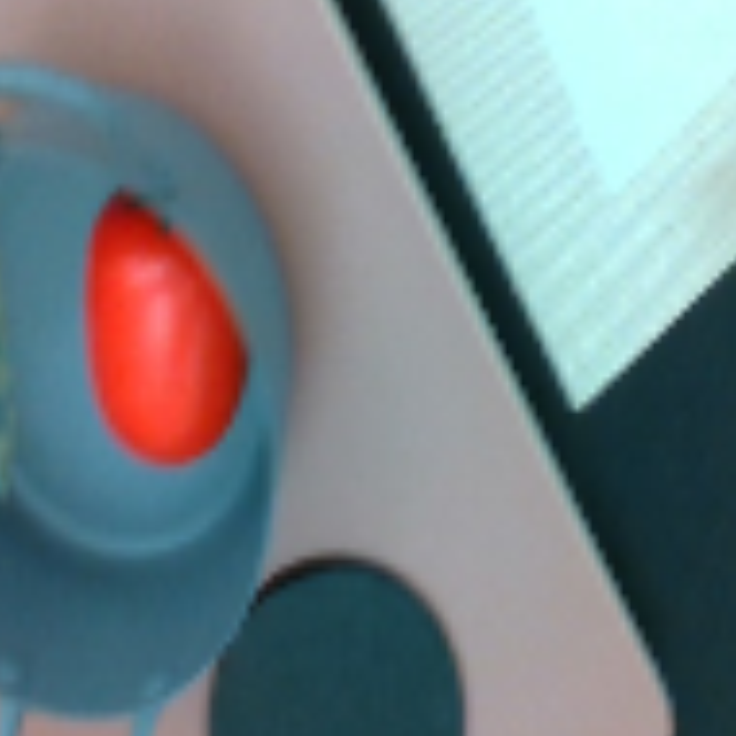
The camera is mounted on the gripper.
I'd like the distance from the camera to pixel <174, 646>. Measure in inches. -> 12.5 in.
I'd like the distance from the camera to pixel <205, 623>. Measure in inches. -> 12.4 in.
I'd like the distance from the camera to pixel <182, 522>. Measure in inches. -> 13.4 in.
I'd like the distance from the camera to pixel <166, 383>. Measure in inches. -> 12.3 in.
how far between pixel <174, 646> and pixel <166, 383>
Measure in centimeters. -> 6.6 cm.
